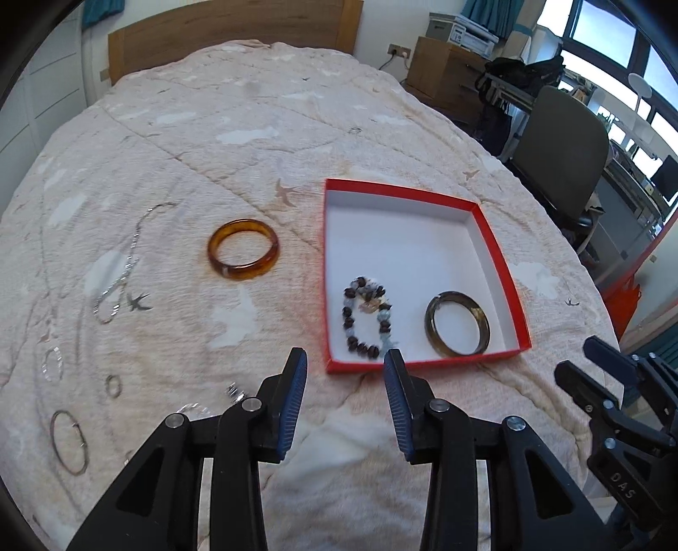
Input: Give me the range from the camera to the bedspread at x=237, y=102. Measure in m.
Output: 0.513 m
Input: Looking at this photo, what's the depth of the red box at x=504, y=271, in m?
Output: 0.260 m
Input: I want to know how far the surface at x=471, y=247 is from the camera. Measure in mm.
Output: 317 mm
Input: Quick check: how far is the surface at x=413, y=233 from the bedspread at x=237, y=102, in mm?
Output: 593 mm
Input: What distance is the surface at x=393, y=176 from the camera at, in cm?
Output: 36.5 cm
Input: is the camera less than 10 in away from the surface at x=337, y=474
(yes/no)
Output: yes
